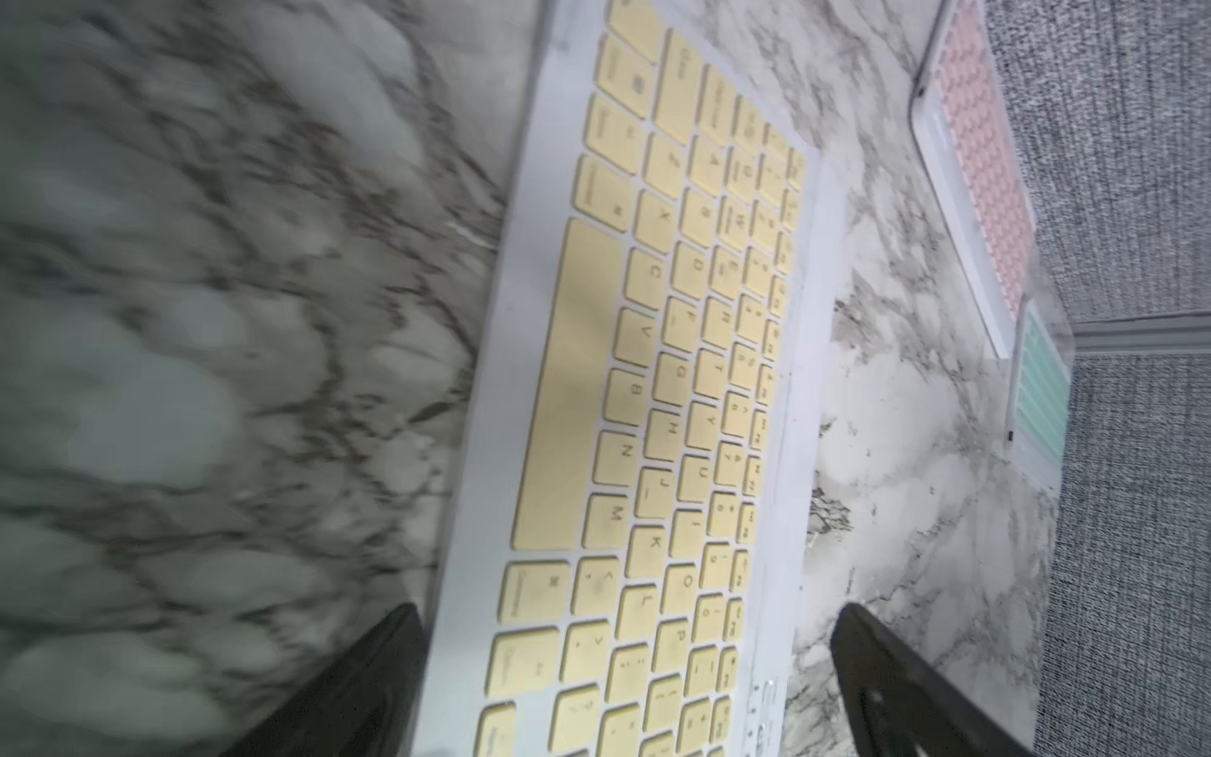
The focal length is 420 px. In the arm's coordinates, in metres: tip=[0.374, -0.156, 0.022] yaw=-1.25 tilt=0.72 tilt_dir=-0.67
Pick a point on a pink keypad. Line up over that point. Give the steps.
Pink keypad: at (973, 108)
Going straight down, the gripper lands at: (588, 597)
Offset right in the picture: about 0.262 m
Offset up in the picture: about 0.183 m
Picture right, in the arm's axes = (cos(yaw), sin(yaw)) = (cos(-1.25), sin(-1.25)) = (0.315, -0.949)
Picture up, in the arm's axes = (-sin(yaw), cos(yaw)) = (0.949, 0.315)
Move = offset right * picture right + offset up * picture up = 0.262 * (0.315, -0.949) + 0.183 * (0.949, 0.315) = (0.256, -0.191) m
Target = tip + move = (0.374, -0.156) + (0.256, -0.191) = (0.630, -0.347) m
Distance to move = sqrt(0.256^2 + (-0.191)^2) = 0.319 m
Lined up to begin with (within 0.02 m)? 0.319 >= 0.02, so no
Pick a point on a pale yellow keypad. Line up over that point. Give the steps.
Pale yellow keypad: at (624, 72)
Going straight down, the gripper lands at: (588, 597)
Offset right in the picture: about 0.017 m
Offset up in the picture: about 0.123 m
Picture right, in the arm's axes = (cos(yaw), sin(yaw)) = (cos(-1.25), sin(-1.25)) = (0.315, -0.949)
Picture up, in the arm's axes = (-sin(yaw), cos(yaw)) = (0.949, 0.315)
Move = offset right * picture right + offset up * picture up = 0.017 * (0.315, -0.949) + 0.123 * (0.949, 0.315) = (0.122, 0.023) m
Target = tip + move = (0.374, -0.156) + (0.122, 0.023) = (0.496, -0.133) m
Distance to move = sqrt(0.122^2 + 0.023^2) = 0.124 m
Lined up to begin with (within 0.02 m)? 0.124 >= 0.02, so no
